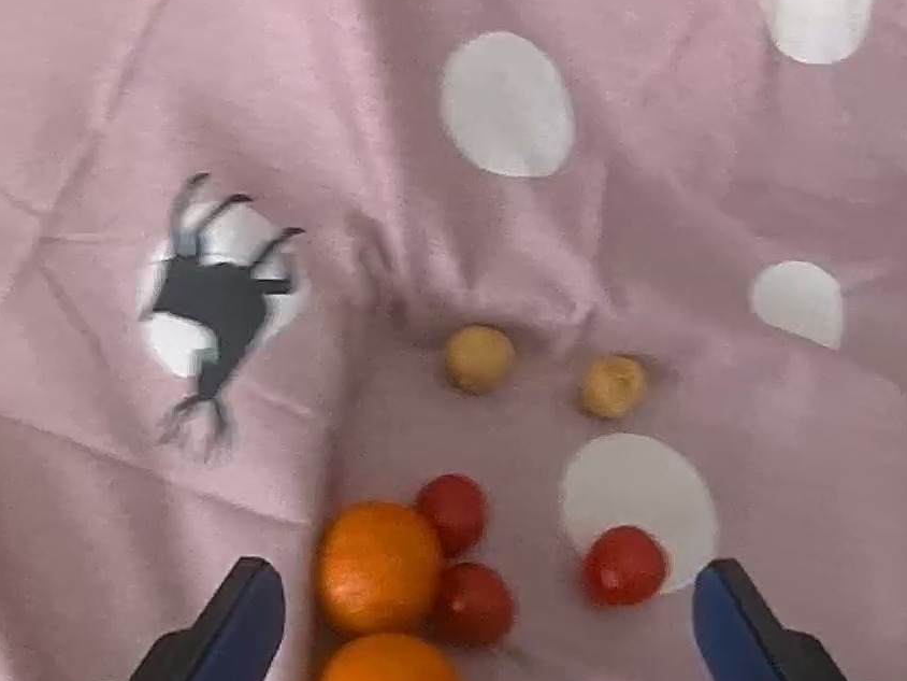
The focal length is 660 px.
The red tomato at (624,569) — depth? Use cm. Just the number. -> 21.6
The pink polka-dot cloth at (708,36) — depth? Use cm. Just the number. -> 26.1
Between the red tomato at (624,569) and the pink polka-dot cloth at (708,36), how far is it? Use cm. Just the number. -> 23.6
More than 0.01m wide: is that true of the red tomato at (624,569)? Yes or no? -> yes
